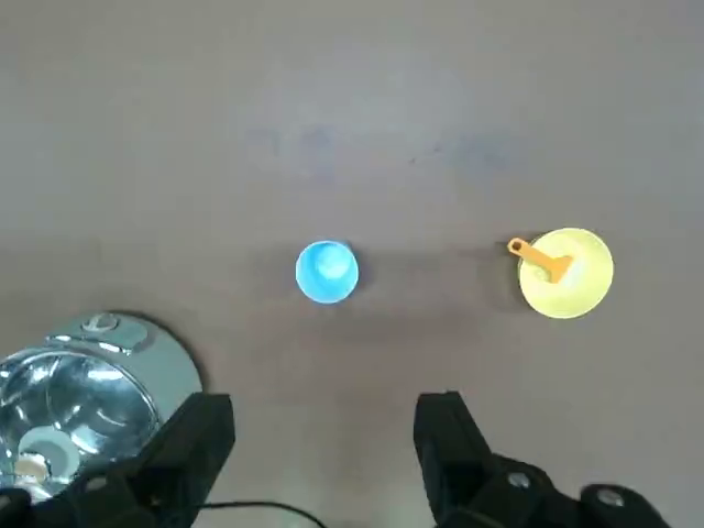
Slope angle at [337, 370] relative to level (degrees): 0
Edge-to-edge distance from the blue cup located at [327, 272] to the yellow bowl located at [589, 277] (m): 0.207
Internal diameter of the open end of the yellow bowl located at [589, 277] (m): 0.109
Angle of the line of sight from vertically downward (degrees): 11
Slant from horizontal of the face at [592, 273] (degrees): 64
